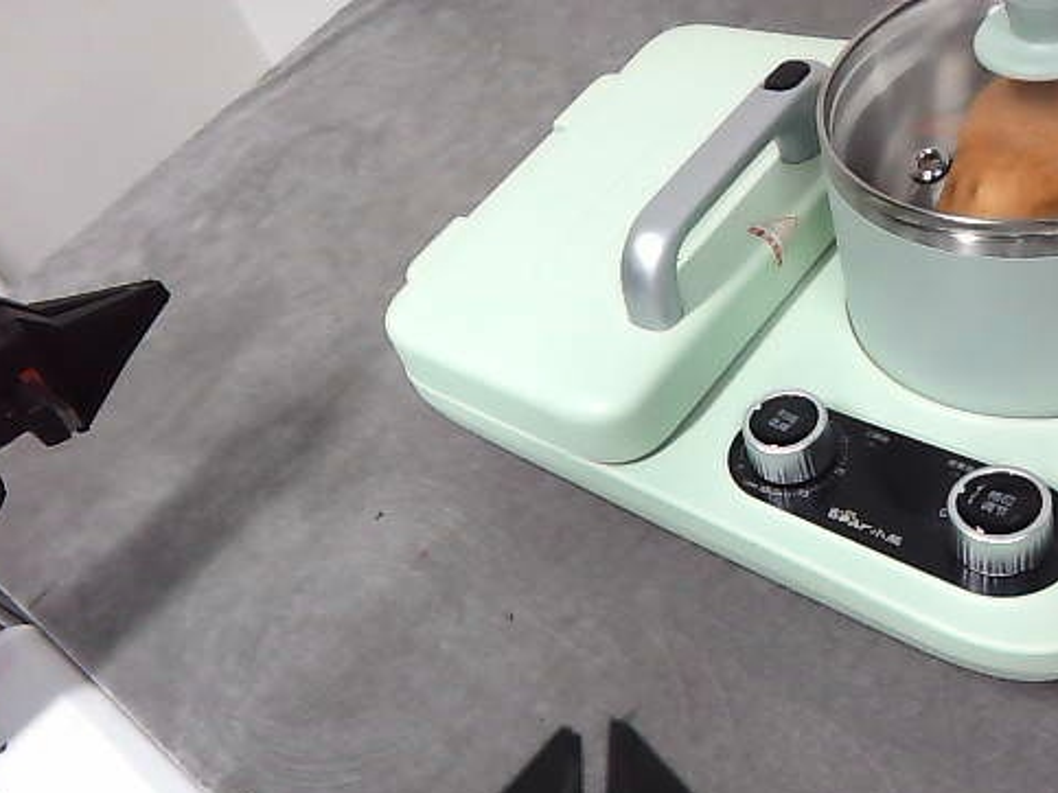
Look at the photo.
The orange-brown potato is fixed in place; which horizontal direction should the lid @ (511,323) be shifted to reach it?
Right

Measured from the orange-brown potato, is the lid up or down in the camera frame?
Down

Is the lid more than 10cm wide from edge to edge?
Yes

